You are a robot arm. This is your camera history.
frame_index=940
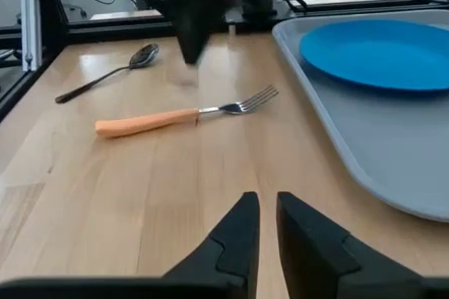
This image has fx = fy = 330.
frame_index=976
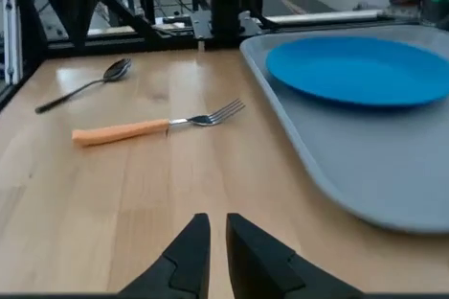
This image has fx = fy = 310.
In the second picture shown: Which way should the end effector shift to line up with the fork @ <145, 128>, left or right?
left
